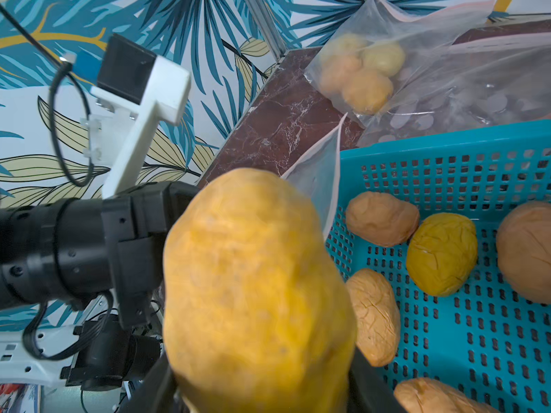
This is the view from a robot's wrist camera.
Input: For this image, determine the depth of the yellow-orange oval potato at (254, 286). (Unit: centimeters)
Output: about 6.2 centimetres
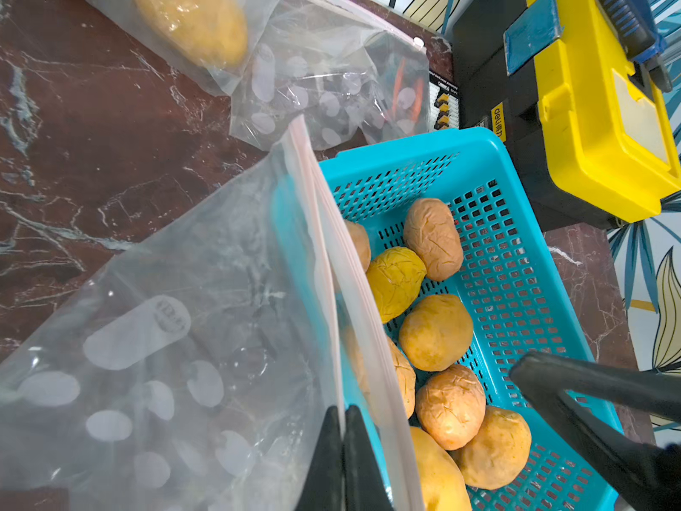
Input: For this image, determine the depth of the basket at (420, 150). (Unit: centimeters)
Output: about 24.5 centimetres
